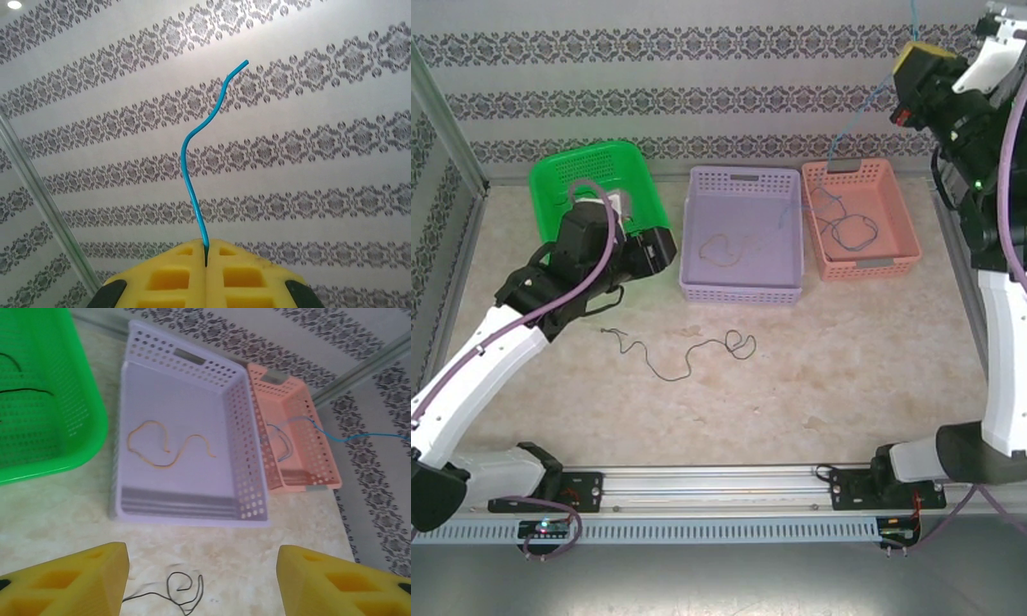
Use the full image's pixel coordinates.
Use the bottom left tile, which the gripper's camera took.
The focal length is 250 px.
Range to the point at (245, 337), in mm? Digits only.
583
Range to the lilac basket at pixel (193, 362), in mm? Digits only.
505
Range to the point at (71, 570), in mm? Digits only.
72
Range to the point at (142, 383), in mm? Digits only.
480
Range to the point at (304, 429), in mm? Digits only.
656
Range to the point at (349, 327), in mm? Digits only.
590
